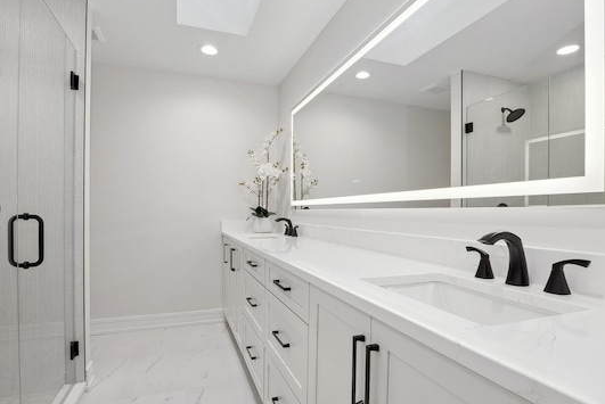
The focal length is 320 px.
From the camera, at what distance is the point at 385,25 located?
1.64m

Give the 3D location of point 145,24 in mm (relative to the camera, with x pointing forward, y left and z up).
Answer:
(2214, 1095, 1232)

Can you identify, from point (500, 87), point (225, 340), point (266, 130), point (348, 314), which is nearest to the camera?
point (348, 314)

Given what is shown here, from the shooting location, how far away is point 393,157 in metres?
1.67

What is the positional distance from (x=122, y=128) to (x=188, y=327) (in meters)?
1.89

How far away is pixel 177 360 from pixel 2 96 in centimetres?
191

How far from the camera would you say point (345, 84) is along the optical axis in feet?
6.73

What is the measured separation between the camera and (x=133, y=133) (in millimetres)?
2816

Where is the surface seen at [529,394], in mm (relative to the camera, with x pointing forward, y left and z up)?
(405, -283, -242)

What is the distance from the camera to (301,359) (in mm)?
1124

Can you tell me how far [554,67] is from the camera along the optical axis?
952 mm

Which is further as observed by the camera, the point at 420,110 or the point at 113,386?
the point at 113,386

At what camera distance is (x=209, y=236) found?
120 inches

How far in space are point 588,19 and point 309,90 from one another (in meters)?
1.84

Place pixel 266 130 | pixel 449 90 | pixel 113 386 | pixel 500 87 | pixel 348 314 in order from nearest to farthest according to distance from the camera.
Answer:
pixel 348 314 < pixel 500 87 < pixel 449 90 < pixel 113 386 < pixel 266 130

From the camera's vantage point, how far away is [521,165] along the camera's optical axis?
1.04m

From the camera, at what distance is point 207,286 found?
9.96ft

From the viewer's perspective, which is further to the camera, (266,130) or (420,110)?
(266,130)

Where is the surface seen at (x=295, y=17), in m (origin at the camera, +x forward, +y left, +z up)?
(2.15, 0.05, 1.22)

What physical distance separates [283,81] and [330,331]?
9.06 feet

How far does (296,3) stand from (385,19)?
0.67 m

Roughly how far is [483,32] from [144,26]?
2.15m

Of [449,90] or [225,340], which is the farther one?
[225,340]
